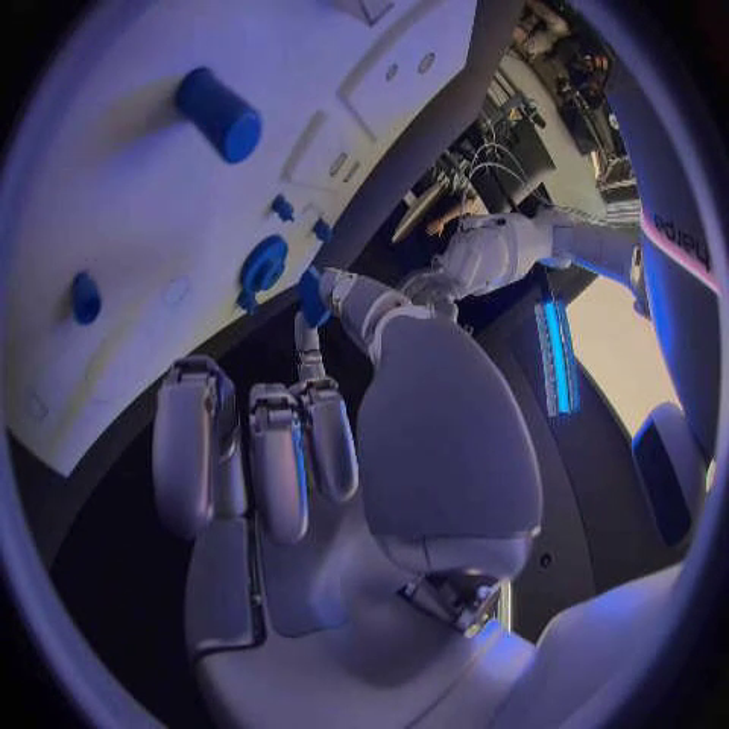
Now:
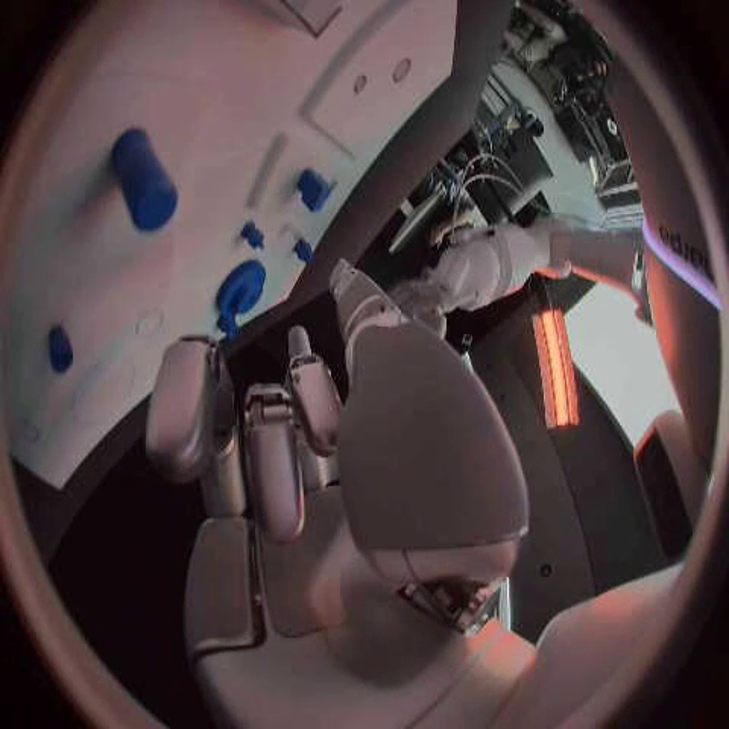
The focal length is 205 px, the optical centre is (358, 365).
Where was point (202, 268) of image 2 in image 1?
[233, 237]
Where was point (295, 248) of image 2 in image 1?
[314, 227]
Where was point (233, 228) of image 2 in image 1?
[265, 200]
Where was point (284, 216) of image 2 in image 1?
[311, 193]
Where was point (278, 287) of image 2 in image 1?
[296, 267]
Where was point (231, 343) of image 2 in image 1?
[249, 323]
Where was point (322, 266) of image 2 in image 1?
[335, 249]
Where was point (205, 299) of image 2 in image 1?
[231, 272]
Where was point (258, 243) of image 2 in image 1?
[287, 217]
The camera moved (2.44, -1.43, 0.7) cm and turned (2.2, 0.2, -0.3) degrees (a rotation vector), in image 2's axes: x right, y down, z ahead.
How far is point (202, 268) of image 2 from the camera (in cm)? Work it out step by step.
Same point in image 1: (233, 237)
Lens distortion: too large to triangulate
Estimated depth: about 12.8 cm
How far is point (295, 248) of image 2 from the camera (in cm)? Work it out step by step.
Same point in image 1: (314, 227)
Lens distortion: too large to triangulate
Estimated depth: about 24.3 cm
